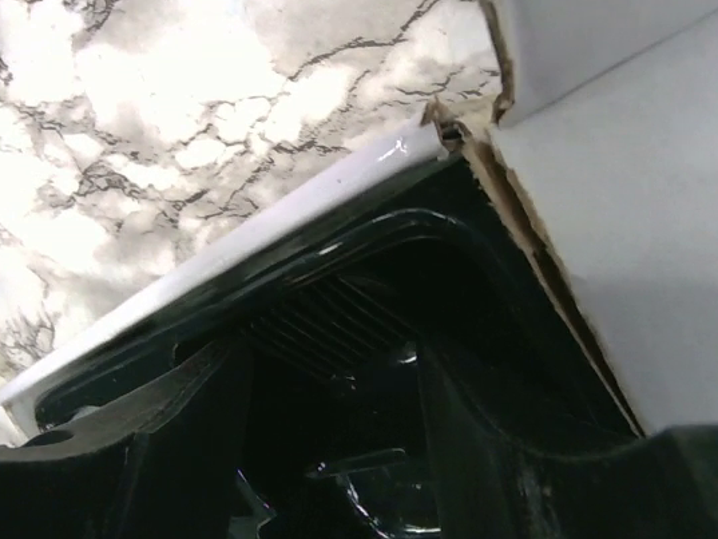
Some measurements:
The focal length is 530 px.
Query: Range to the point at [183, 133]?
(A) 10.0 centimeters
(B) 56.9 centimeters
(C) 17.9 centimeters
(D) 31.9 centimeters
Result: (C)
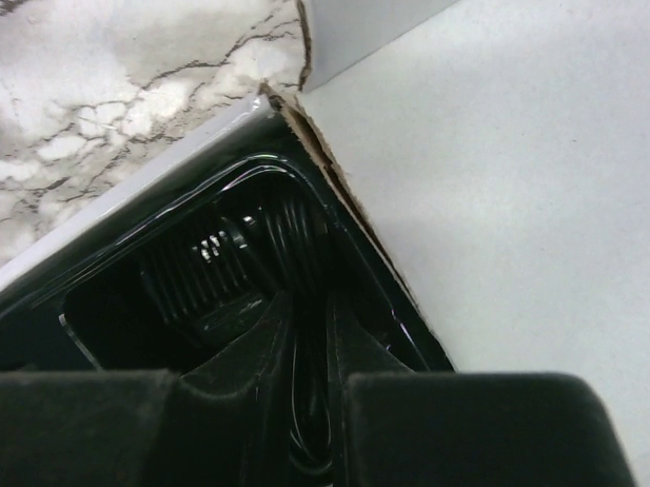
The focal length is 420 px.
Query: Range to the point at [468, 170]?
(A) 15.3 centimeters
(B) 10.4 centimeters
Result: (A)
